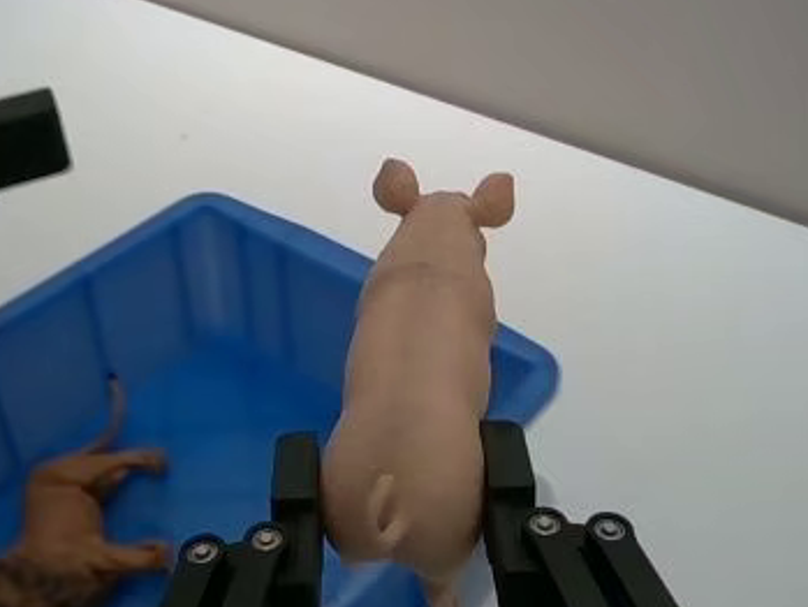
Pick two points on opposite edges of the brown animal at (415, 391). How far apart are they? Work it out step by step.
True size ≈ 2.6 cm
Edge pixels: (346, 383), (486, 401)
Apparent size = √((486 - 346)² + (401 - 383)²) = 141 px
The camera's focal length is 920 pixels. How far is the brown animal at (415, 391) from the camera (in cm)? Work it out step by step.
Distance = focal length · true size / apparent size = 920 · 2.6 / 141 = 17.0 cm
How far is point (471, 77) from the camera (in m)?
0.60
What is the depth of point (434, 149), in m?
0.57
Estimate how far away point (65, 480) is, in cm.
32.1
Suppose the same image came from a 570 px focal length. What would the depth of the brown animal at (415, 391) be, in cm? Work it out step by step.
Distance = focal length · true size / apparent size = 570 · 2.6 / 141 = 10.5 cm
